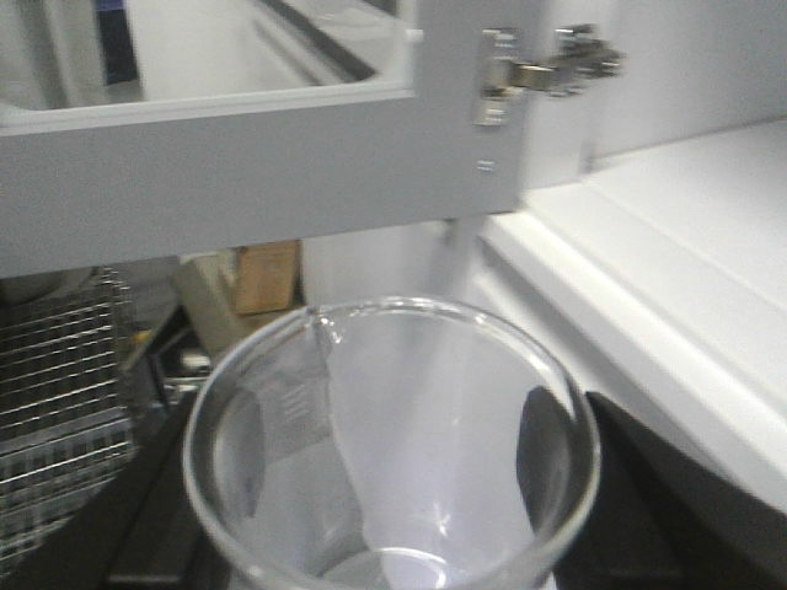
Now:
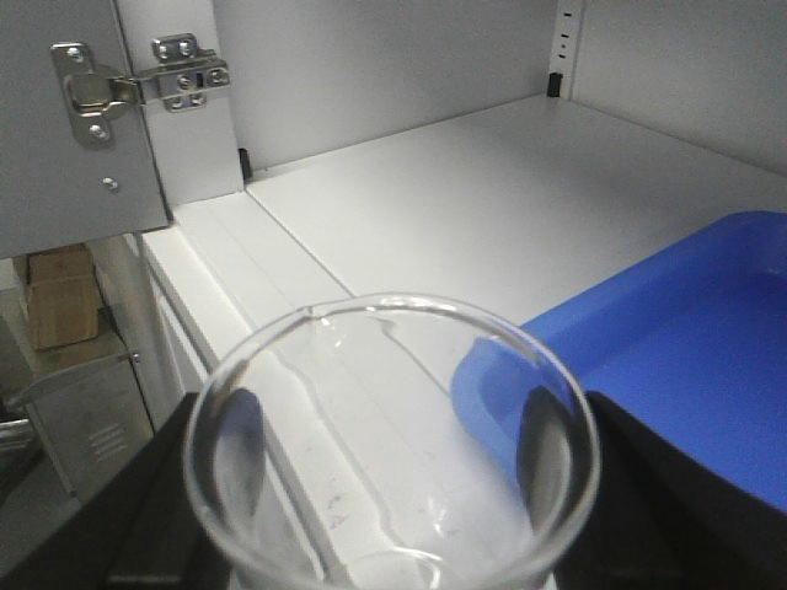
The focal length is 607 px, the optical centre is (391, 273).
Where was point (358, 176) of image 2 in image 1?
[692, 176]
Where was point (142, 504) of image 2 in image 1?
on the gripper
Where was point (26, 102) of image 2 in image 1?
[447, 83]
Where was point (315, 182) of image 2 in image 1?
[648, 179]
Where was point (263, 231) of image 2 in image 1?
[624, 225]
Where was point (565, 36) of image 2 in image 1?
out of view
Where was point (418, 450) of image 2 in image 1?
out of view
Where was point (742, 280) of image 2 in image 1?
out of view
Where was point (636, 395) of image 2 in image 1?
out of view
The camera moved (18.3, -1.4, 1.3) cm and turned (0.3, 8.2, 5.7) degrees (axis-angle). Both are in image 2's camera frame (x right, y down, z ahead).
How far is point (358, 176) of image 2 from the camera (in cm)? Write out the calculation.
Same point in image 1: (692, 176)
Lens distortion: small
With the camera's turn undone = (692, 176) rotated by (-0.3, -8.2, -5.7) degrees = (580, 161)
Shift in x = 580 - 358 = 222 px
Pixels from centre = 580 - 391 = 189 px
Depth = (focal length × move right - pixels from centre × move ahead) / shift = (607 × 18.3 - 189 × 1.3) / 222 = (11108.1 - 245.7) / 222 = 10862.4 / 222 = 48.9 cm
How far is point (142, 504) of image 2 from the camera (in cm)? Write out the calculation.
Same point in image 1: it moves with the camera, so can't triangulate
Estimated depth ≈ 8.3 cm
